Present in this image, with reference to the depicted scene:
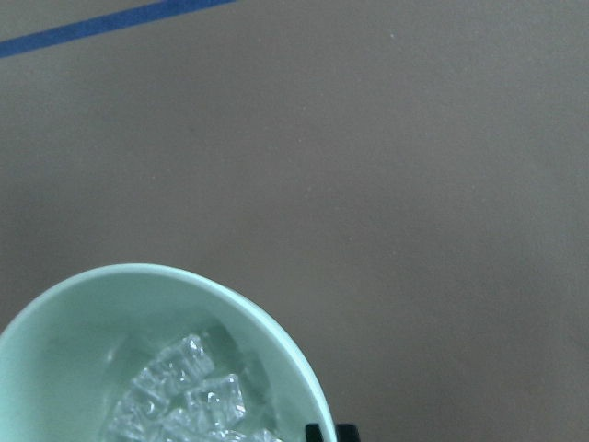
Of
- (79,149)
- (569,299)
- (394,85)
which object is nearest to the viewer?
(569,299)

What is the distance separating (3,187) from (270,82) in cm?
15.8

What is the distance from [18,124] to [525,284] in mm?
267

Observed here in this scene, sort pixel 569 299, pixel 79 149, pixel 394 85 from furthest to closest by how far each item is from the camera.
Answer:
pixel 79 149 > pixel 394 85 > pixel 569 299

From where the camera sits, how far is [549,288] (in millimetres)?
173

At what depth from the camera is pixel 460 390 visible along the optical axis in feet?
0.576

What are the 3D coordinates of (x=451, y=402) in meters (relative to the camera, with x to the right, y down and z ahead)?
(0.064, 0.076, 0.176)

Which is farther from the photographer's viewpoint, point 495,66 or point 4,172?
point 4,172

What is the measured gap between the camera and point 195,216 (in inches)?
8.18

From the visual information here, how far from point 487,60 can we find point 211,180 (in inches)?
5.42

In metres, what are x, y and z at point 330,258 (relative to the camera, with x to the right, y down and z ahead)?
(0.016, 0.017, 0.192)

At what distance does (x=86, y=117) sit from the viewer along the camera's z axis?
22.6cm

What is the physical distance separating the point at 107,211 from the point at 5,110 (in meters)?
0.089

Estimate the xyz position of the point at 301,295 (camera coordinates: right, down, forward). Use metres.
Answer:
(0.003, 0.034, 0.193)

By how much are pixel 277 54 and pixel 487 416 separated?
186mm

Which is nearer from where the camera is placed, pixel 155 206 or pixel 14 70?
pixel 155 206

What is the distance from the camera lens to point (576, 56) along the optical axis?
0.180 m

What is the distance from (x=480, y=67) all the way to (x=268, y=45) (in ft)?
0.327

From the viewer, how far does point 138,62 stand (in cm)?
22.4

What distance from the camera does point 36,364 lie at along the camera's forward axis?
0.185m

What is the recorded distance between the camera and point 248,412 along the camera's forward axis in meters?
0.188

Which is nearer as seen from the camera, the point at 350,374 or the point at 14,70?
the point at 350,374

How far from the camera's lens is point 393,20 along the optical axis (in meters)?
0.198
